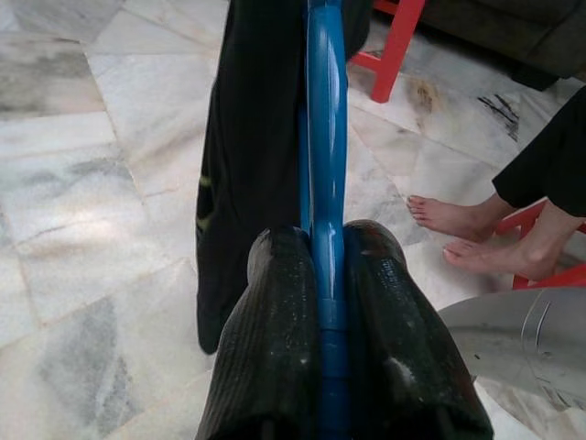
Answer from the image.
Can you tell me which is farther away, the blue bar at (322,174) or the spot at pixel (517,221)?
spot at pixel (517,221)
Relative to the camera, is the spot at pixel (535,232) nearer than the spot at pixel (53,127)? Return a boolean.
true
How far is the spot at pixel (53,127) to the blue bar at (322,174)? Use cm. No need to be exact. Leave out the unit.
107
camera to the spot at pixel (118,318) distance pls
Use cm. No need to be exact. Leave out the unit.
75
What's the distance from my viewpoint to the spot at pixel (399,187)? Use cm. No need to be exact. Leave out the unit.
108
